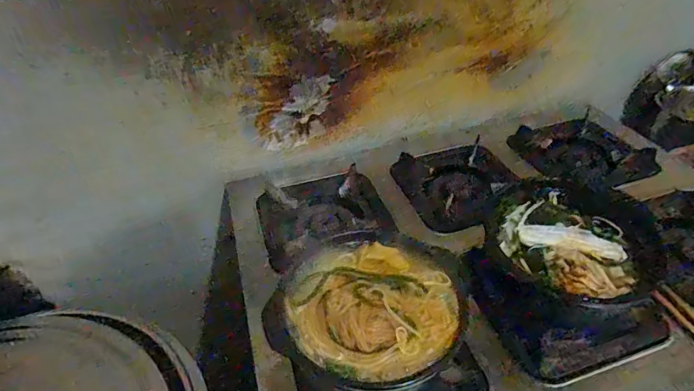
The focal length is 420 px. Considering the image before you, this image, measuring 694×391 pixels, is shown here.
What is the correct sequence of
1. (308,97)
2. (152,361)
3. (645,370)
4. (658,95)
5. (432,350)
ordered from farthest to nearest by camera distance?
(658,95) > (308,97) > (152,361) > (645,370) > (432,350)

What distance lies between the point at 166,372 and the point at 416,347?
0.380 metres

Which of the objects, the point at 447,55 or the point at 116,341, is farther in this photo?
the point at 447,55

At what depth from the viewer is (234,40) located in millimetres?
564

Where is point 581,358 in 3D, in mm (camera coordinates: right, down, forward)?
(244, 169, 438)

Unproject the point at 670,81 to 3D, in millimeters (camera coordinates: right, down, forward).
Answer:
(676, -239, 882)

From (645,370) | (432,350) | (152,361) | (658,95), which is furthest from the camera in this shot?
(658,95)

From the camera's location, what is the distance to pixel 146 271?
2.445 feet

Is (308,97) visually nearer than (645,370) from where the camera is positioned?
No

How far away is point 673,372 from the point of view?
1.391 ft

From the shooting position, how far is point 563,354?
44.2 centimetres

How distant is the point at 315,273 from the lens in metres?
0.424

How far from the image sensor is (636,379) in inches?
16.60

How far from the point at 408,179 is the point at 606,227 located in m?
0.301

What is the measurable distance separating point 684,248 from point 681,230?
2.7 cm

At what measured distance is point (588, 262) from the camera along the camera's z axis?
1.441 ft

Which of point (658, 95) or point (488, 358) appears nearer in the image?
point (488, 358)

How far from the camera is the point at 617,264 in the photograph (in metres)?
0.441

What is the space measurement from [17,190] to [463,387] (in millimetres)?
689

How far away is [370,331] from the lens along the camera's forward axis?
0.365 metres

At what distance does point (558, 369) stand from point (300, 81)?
495 millimetres

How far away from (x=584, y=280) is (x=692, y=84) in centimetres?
75.4

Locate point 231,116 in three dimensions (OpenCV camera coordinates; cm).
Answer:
(-17.9, -12.3, 65.7)
